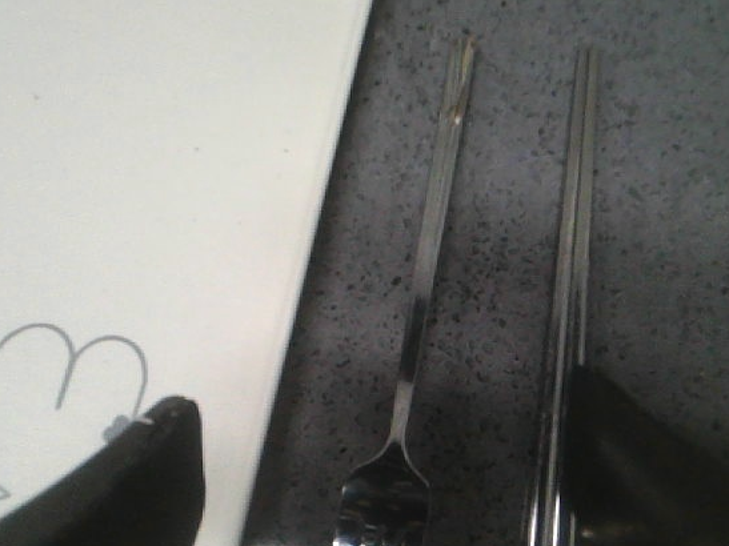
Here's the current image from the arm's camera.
How far back from the lens is the spot at pixel (320, 413)?
A. 52.6cm
B. 11.8cm
C. 31.9cm
D. 19.4cm
D. 19.4cm
How far does the spot at pixel (691, 189) lie from the point of view of this shot?
A. 32.6cm
B. 51.0cm
C. 20.9cm
D. 13.4cm
C. 20.9cm
What distance separates the spot at pixel (391, 109) from the camera?
A. 9.9cm
B. 21.4cm
B. 21.4cm
Please estimate how far the spot at pixel (539, 488) lies from the spot at pixel (320, 413).
A. 10.3cm
B. 6.6cm
C. 16.1cm
D. 4.3cm
B. 6.6cm
Say the depth of the spot at pixel (144, 434).
A. 45.3cm
B. 16.4cm
C. 27.2cm
D. 9.9cm
D. 9.9cm
